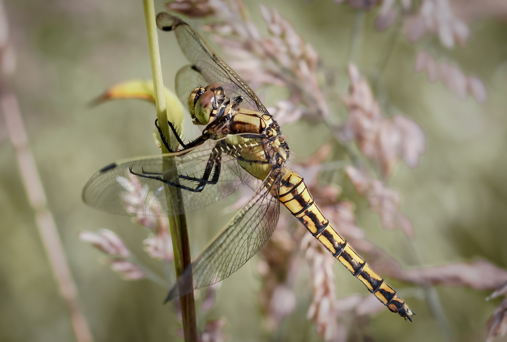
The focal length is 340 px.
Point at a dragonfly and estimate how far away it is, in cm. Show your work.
Pixel: (230, 170)
Edge pixels: (156, 17), (407, 319)
Span in the image = √((407 - 156)² + (319 - 17)²) = 393 px
Real span ≈ 5.9 cm
Distance = focal length × real span / span in the image = 340 × 5.9 / 393 = 5.1 cm
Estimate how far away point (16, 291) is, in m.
0.07
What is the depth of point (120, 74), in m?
0.07
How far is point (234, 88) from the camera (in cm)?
5.6
